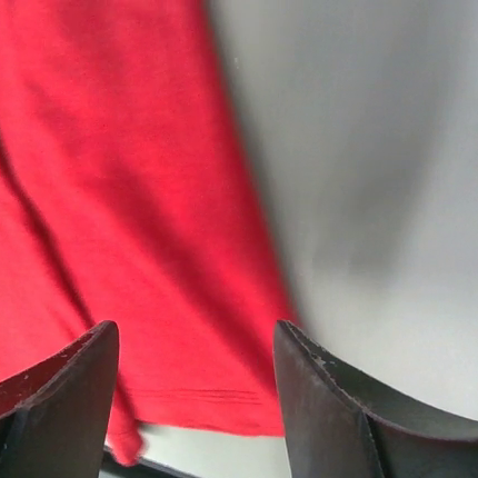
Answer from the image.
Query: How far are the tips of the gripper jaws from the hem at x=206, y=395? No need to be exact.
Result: roughly 9cm
